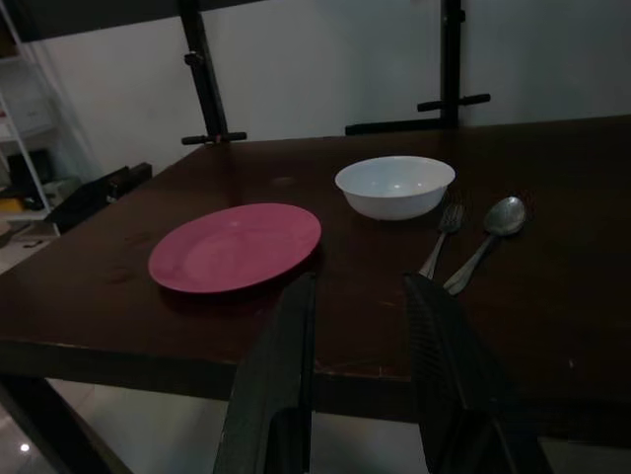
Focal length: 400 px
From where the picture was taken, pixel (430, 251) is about 39.2 centimetres away.
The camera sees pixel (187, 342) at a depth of 32.6 centimetres.
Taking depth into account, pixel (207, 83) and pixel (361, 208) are 103.0 centimetres apart.
